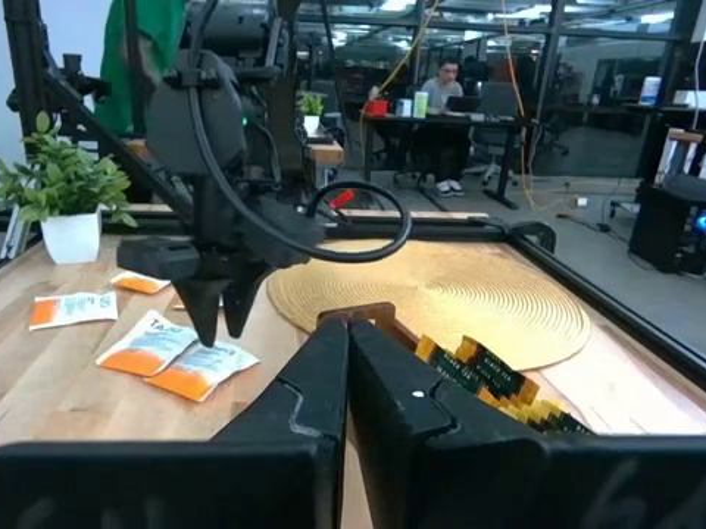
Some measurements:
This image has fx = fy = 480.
> Looking at this photo, is the spot at column 375, row 36 or the spot at column 403, row 487 farther from where the picture was taken? Answer in JSON.
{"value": "spot at column 375, row 36"}
> Please give distance of the spot at column 466, row 322 from the spot at column 166, row 112. (in millimetres) Answer in JSON.
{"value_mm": 359}
> Give me the range from the camera to the spot at column 642, row 40. (in millimetres) Answer in JSON.
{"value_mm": 4016}
